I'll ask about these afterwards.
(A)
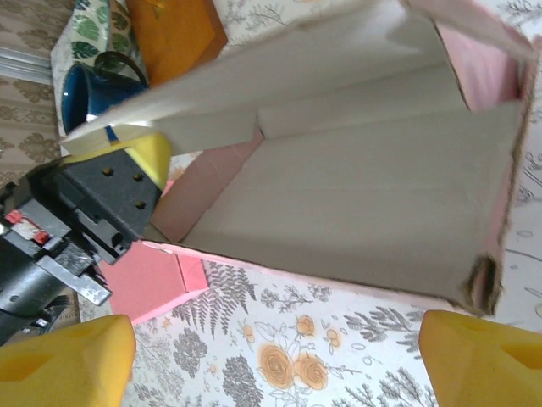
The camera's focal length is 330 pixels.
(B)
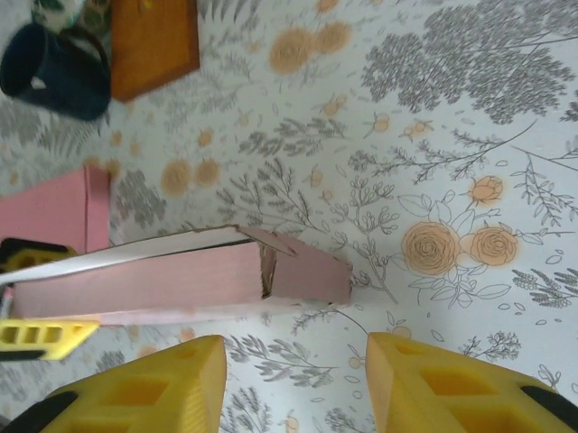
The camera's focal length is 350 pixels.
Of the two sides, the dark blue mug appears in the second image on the left.
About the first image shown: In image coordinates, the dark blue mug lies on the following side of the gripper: left.
